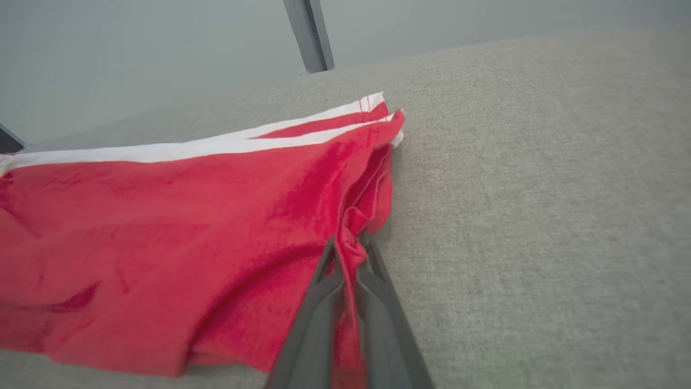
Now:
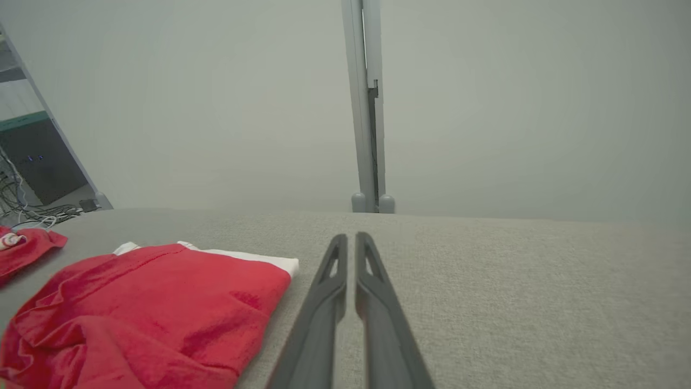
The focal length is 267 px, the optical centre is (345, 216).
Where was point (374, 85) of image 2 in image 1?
out of view
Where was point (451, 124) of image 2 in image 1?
out of view
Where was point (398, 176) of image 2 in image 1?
[343, 40]
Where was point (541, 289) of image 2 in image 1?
[486, 93]
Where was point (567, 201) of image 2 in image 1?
[534, 35]
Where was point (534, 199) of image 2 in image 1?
[498, 38]
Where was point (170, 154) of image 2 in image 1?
[76, 75]
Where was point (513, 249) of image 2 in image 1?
[459, 65]
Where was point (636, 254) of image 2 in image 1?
[599, 44]
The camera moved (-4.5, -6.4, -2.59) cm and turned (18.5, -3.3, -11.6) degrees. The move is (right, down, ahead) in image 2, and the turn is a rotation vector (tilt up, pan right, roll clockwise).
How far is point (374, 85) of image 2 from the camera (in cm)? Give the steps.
Same point in image 1: out of view, so can't triangulate
Depth by eye ≈ 55.9 cm
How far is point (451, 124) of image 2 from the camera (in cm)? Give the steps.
Same point in image 1: out of view, so can't triangulate
Depth by eye ≈ 55.2 cm
